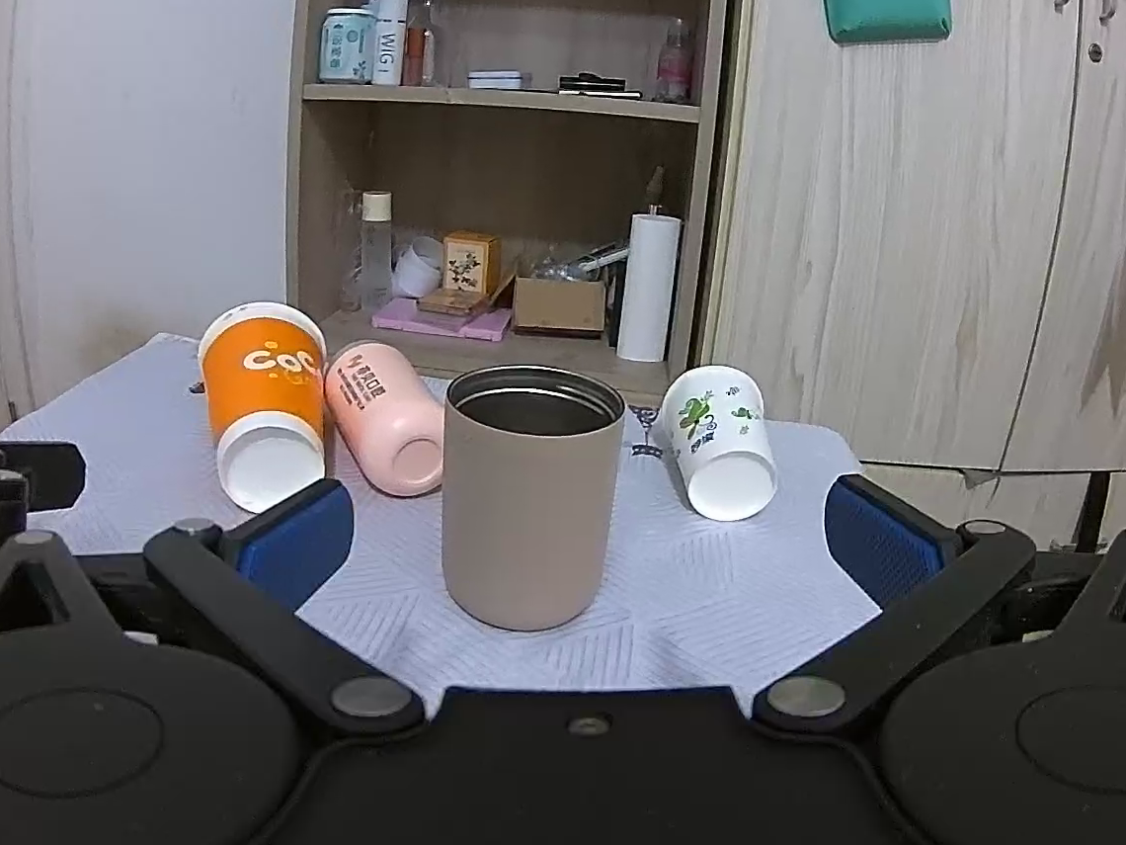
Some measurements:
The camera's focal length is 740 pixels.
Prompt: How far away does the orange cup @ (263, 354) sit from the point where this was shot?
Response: 39.7 centimeters.

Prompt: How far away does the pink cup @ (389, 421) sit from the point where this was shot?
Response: 37.8 centimeters.

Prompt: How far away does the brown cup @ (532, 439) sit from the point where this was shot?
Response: 26.8 centimeters.

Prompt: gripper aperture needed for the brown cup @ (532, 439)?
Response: 6.9 centimeters.

